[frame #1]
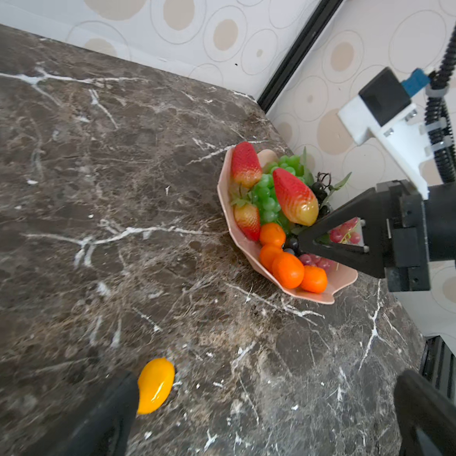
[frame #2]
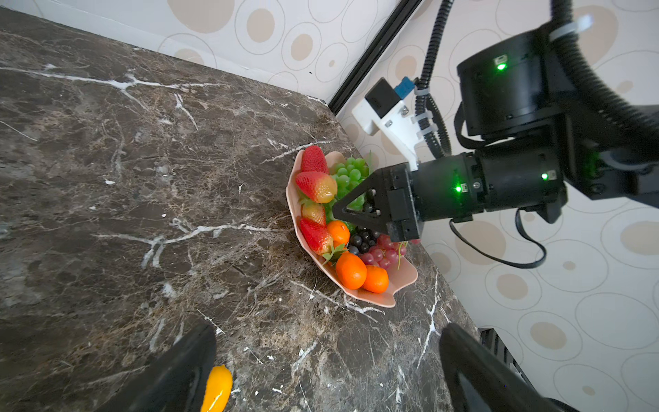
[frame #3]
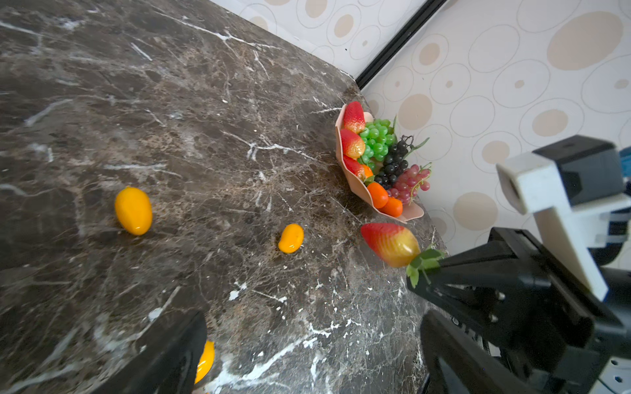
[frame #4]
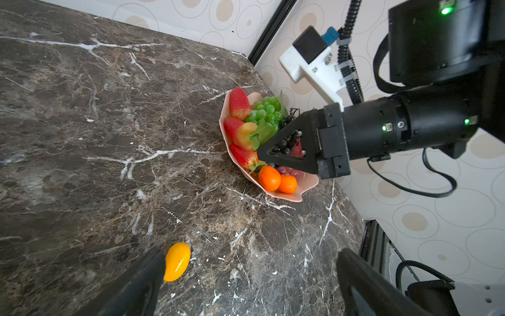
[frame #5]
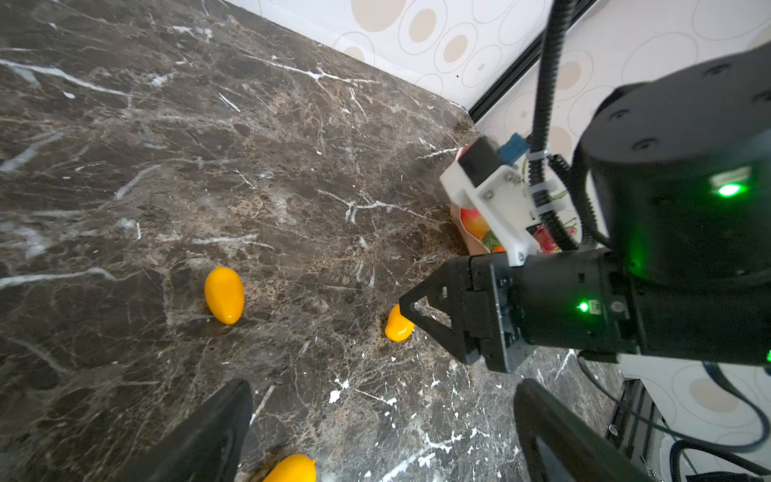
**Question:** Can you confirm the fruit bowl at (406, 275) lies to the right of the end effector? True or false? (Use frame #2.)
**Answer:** True

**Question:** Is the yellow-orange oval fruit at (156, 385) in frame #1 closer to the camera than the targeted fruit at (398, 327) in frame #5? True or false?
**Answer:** True

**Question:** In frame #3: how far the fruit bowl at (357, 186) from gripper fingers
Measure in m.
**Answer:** 0.284 m

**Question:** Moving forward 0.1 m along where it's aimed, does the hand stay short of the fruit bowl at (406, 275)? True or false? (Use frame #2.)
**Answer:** True

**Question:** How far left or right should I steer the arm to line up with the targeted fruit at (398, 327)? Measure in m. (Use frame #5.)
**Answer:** Right by 0.018 m

